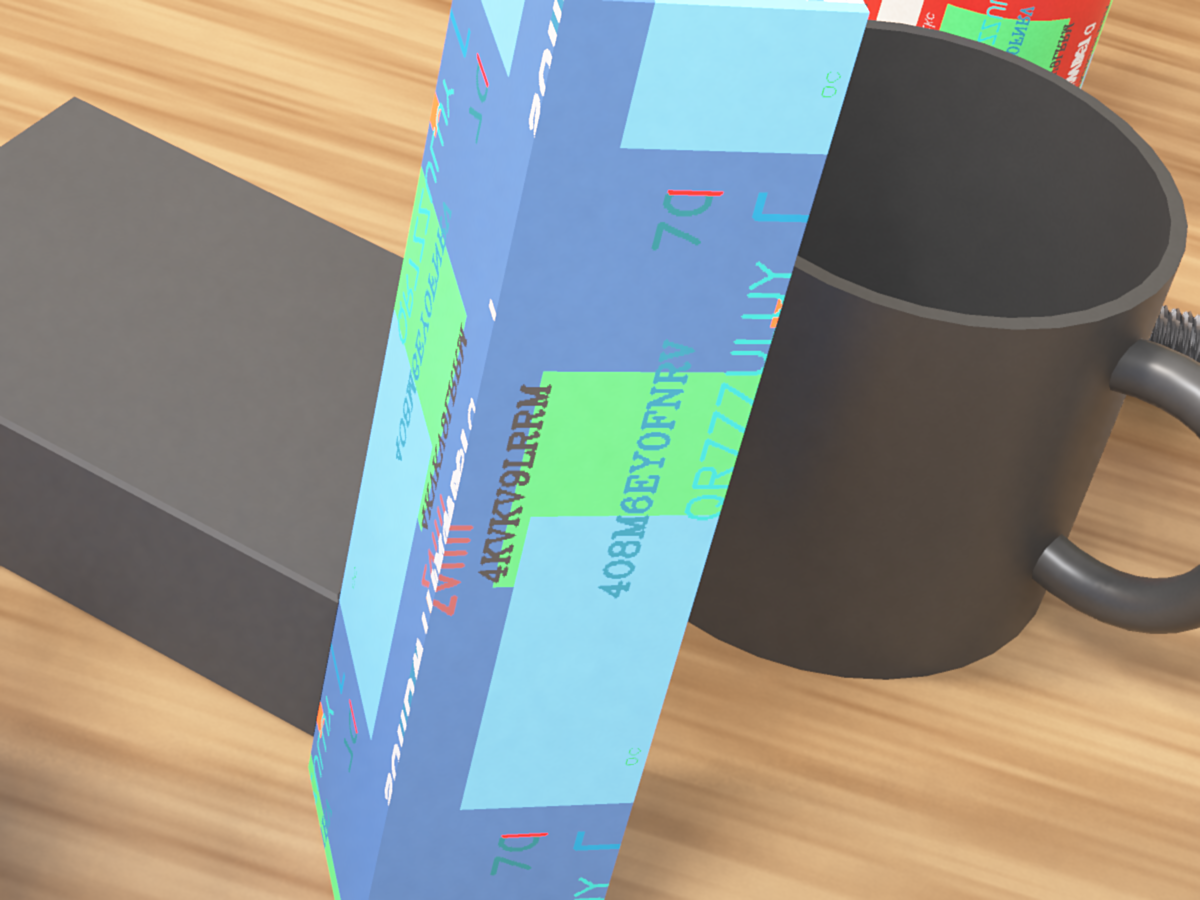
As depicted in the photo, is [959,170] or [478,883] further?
[959,170]

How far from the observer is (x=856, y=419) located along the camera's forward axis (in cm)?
46.9

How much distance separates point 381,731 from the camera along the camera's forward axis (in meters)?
0.411

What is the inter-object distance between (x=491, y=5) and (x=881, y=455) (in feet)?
0.483

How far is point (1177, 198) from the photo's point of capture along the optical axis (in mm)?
496

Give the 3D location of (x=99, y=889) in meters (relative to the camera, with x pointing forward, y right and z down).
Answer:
(0.436, -0.077, 0.068)

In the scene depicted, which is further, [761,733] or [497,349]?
[761,733]

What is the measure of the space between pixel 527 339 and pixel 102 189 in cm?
18.8

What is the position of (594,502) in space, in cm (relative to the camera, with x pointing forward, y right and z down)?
(37.5, -0.1, 0.7)

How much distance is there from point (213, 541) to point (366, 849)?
0.207 feet

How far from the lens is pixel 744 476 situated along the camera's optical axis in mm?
485

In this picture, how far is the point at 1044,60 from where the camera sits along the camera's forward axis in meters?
0.606

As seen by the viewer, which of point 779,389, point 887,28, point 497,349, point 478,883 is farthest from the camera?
point 887,28

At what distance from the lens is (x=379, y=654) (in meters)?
0.412

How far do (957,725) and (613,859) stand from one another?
0.323 ft

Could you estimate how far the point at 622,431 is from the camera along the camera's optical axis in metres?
0.367

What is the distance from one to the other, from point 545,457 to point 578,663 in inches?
1.59

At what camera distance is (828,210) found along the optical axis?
547 millimetres

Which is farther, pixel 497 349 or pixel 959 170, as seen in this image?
pixel 959 170

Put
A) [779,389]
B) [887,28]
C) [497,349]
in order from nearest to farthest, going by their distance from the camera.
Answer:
[497,349] → [779,389] → [887,28]

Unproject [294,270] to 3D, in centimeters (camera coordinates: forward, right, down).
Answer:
(51.1, -5.5, -3.3)

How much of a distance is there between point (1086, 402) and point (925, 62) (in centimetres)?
8.3

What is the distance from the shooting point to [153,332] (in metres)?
0.490
